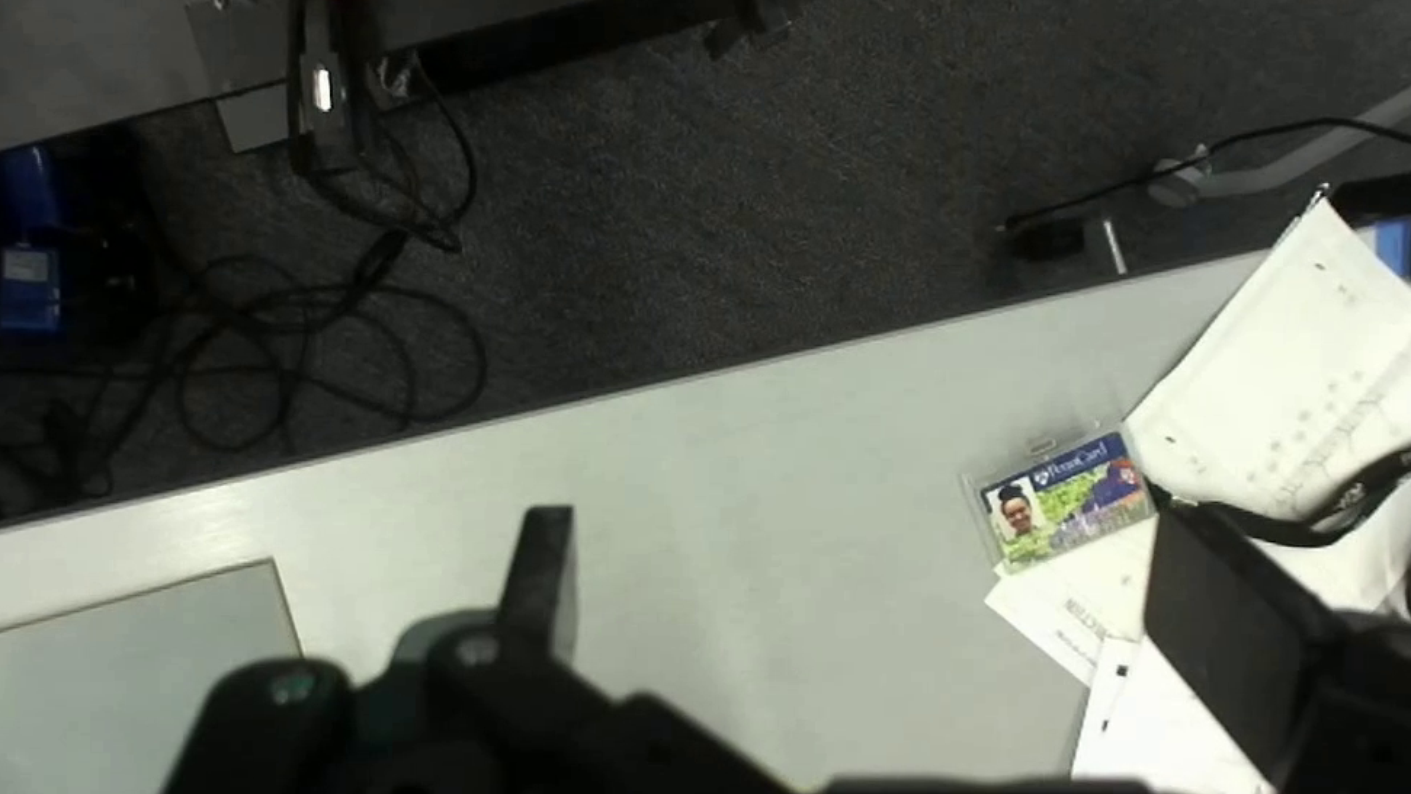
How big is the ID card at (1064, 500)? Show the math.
Physical size ≈ 8.7 cm
Opposite edges: (991, 531), (1135, 472)
Size in the image = √((1135 − 991)² + (531 − 472)²) = 156 px
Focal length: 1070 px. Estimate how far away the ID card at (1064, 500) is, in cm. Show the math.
Distance from the camera = focal length × physical size ÷ size in the image = 1070 × 8.7 ÷ 156 = 59.7 cm
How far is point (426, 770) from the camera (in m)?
0.113
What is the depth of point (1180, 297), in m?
0.605
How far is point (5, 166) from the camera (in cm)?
104.5
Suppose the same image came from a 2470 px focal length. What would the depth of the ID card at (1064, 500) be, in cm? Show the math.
Distance from the camera = focal length × physical size ÷ size in the image = 2470 × 8.7 ÷ 156 = 137.8 cm
